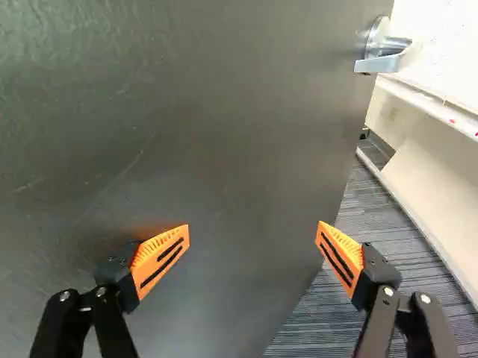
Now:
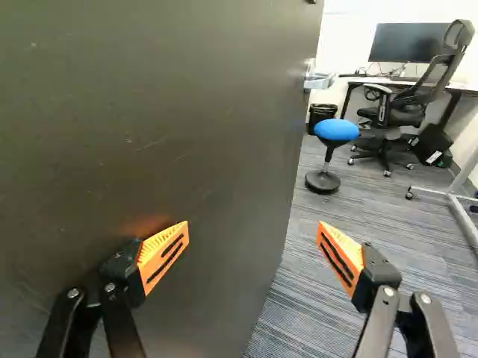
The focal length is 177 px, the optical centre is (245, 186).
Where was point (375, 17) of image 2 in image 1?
out of view
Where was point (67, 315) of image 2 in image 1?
on the gripper
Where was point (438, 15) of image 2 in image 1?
out of view
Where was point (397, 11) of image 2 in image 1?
out of view
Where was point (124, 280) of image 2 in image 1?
on the gripper
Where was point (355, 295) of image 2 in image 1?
on the gripper
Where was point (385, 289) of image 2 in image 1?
on the gripper
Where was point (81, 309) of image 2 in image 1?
on the gripper
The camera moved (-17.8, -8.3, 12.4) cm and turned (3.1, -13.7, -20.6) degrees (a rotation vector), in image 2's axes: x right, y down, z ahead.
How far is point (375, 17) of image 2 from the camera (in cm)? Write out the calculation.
In image 1: out of view, so can't triangulate
Depth ~ 187.4 cm
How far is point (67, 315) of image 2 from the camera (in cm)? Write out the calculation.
In image 1: it moves with the camera, so can't triangulate
Depth ~ 8.8 cm
